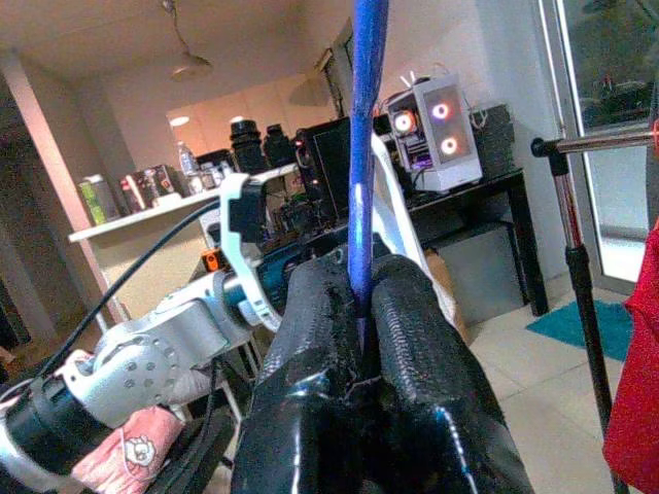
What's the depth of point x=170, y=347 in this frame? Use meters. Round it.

About 0.28 meters.

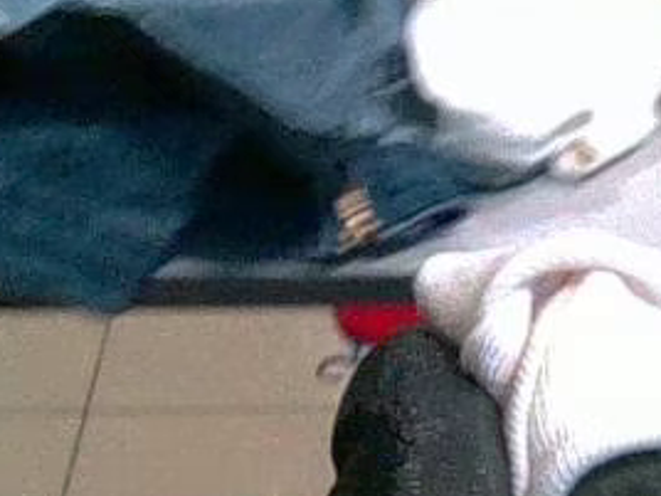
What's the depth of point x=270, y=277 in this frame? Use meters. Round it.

About 0.35 meters.

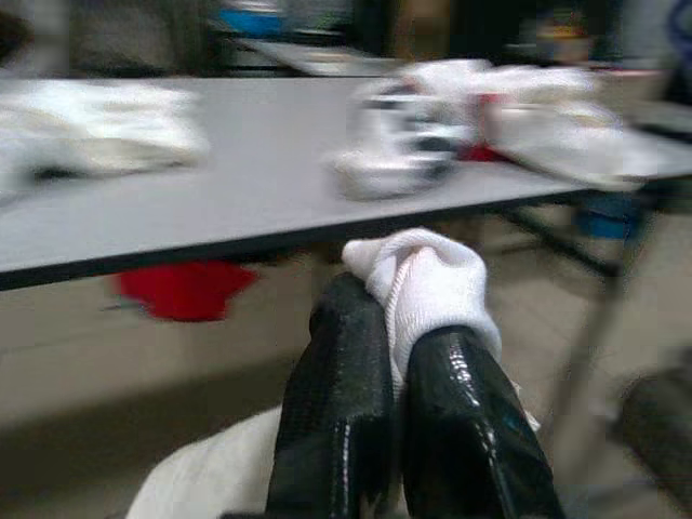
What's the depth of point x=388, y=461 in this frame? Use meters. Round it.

About 0.06 meters.

